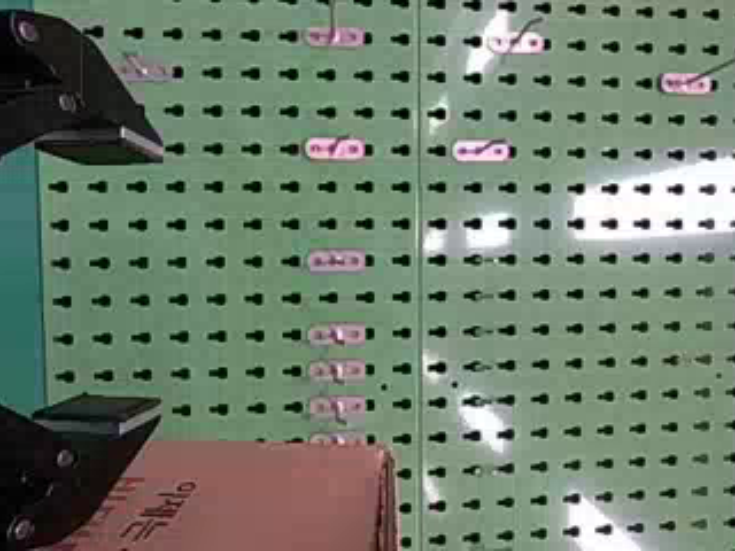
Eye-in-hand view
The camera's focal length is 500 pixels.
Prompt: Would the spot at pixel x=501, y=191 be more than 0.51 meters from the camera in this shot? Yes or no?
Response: Yes.

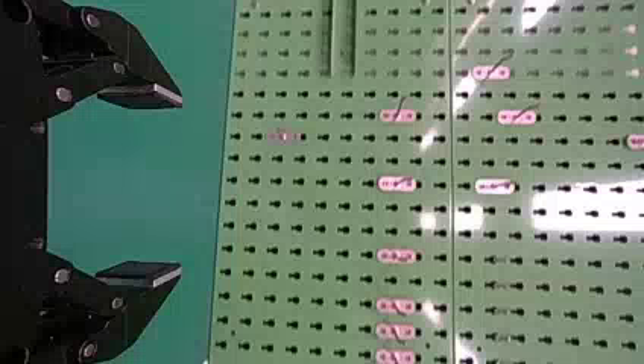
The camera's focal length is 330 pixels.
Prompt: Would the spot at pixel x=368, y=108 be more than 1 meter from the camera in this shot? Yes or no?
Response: No.

